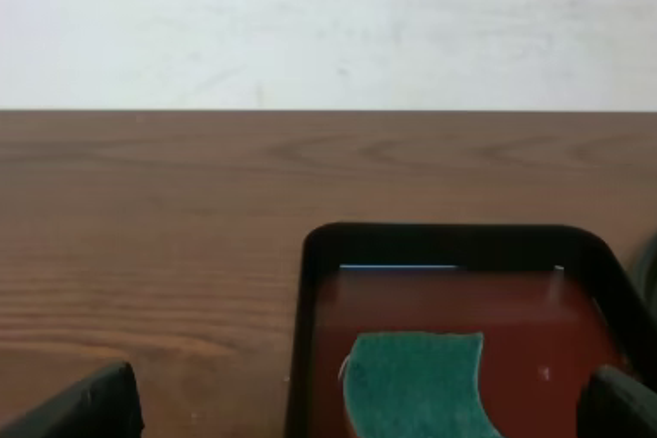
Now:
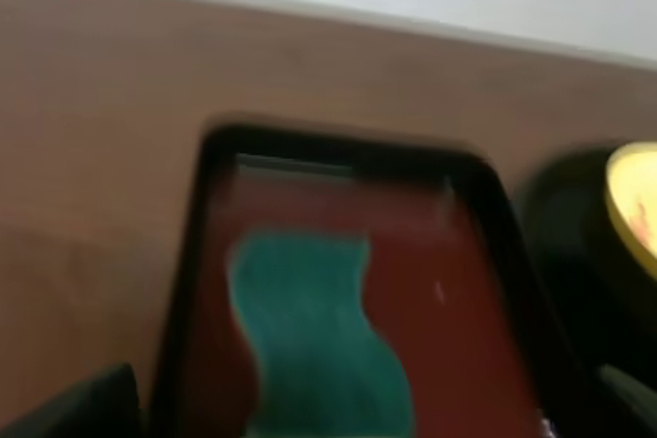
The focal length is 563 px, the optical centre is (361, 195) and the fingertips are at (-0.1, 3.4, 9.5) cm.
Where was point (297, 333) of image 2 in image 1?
out of view
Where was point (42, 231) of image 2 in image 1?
[162, 347]
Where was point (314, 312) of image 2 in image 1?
[433, 417]
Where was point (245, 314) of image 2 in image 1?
[363, 429]
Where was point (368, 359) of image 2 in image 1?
out of view
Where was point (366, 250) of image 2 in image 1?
[479, 342]
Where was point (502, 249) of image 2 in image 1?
[627, 325]
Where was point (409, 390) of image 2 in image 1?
out of view
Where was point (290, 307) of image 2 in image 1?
[407, 415]
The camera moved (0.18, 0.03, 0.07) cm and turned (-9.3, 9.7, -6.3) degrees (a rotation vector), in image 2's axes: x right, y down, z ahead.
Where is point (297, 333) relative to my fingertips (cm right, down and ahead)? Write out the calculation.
Same point in image 1: out of view, so can't triangulate
Estimated depth: about 26.7 cm
Right of the camera = (x - centre x) * depth / focal length = (297 - 361) * 26.7 / 563 = -3.0 cm
Down from the camera = (y - centre y) * depth / focal length = (333 - 195) * 26.7 / 563 = 6.5 cm
Offset = (right, down, depth) - fingertips = (-3.0, 6.5, 26.7) - (-0.1, 3.4, 9.5) = (-2.9, 3.1, 17.2) cm
Between the fingers? no
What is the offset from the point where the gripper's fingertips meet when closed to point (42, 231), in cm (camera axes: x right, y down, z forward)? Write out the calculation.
Same point in image 1: (162, 347)
Lens distortion: small
Corrected for the turn = (162, 347) rotated by (9.3, -9.7, 6.3) degrees = (43, 231)
Parallax in x = 43 - 42 = 1 px, too small to triangulate
Estimated depth: about 30.1 cm
Right of the camera: about -17.3 cm
Down from the camera: about 1.9 cm
Offset = (right, down, depth) - fingertips = (-17.3, 1.9, 30.1) - (-0.1, 3.4, 9.5) = (-17.2, -1.5, 20.6) cm
Between the fingers? no
